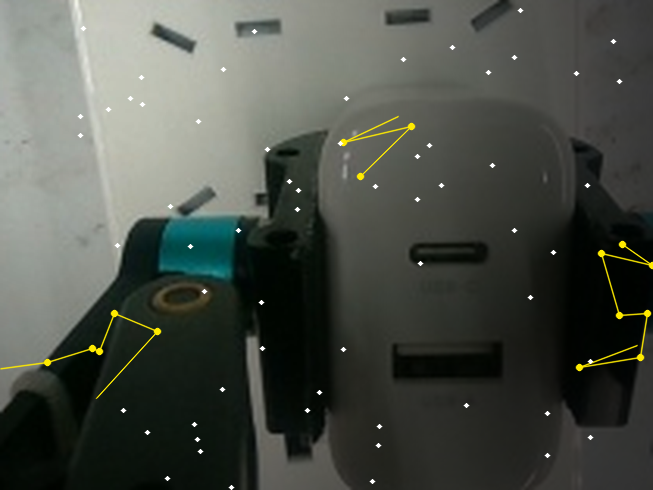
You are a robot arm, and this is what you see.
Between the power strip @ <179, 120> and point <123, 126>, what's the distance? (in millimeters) Approx. 10 mm
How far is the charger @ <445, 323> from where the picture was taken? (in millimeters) Approx. 93 mm
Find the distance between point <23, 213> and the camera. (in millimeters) Approx. 152 mm
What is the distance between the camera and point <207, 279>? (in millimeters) Approx. 83 mm
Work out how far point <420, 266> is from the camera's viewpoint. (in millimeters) Approx. 92 mm
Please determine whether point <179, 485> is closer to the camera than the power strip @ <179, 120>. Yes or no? Yes
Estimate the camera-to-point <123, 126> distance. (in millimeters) Approx. 117 mm
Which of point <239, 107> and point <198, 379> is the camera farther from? Point <239, 107>
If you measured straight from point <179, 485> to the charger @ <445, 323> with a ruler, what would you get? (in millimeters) Approx. 49 mm
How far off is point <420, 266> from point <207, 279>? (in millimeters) Approx. 28 mm
